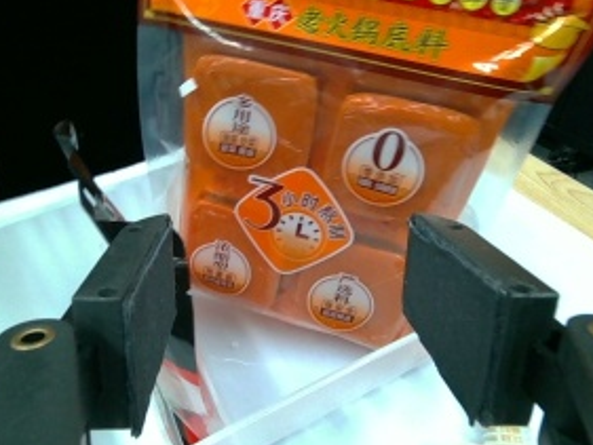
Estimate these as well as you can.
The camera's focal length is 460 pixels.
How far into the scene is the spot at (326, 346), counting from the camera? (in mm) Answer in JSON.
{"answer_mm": 279}
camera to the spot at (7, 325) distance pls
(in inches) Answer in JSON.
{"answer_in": 8.9}
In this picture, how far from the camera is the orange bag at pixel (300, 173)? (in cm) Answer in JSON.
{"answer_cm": 21.9}
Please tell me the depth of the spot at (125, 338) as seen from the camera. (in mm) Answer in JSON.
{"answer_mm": 69}
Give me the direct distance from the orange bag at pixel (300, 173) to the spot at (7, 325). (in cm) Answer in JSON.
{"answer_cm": 17.2}
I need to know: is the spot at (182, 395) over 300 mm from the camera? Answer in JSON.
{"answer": false}
